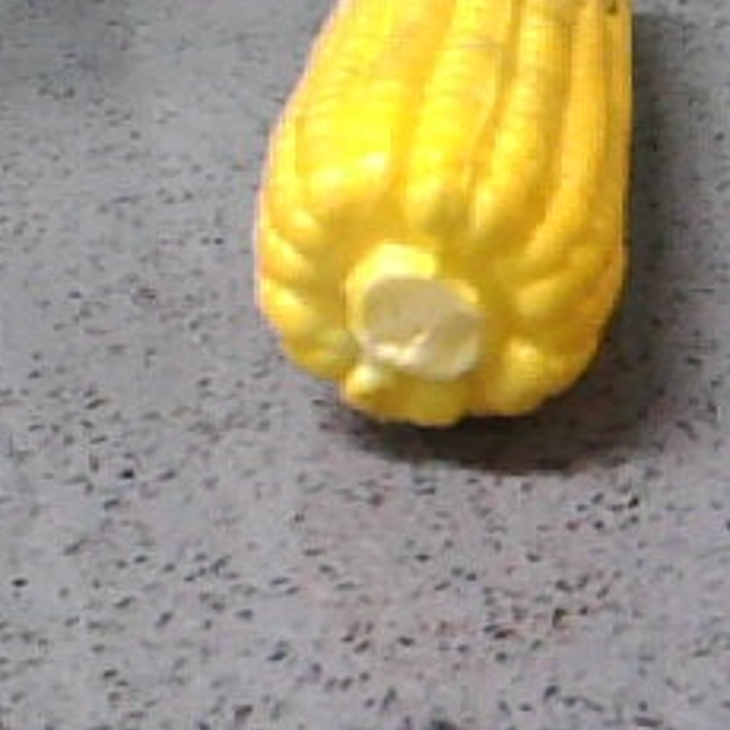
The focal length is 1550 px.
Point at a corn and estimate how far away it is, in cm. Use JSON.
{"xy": [439, 233], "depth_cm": 19.2}
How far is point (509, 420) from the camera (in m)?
0.225
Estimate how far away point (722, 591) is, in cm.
19.5
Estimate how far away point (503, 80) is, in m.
0.209
